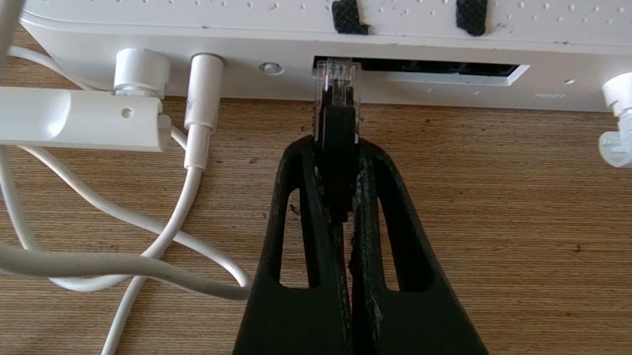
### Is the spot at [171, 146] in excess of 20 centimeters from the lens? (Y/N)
N.

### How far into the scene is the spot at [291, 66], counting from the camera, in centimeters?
12.1 centimeters or so.

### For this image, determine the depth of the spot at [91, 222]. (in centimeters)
Depth: 13.3 centimeters.

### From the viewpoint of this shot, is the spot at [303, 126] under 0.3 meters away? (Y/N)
Y.

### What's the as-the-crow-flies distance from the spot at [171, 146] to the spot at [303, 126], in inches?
Around 1.7 inches, point to point.

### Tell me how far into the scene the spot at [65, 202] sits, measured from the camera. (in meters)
About 0.134 meters from the camera.

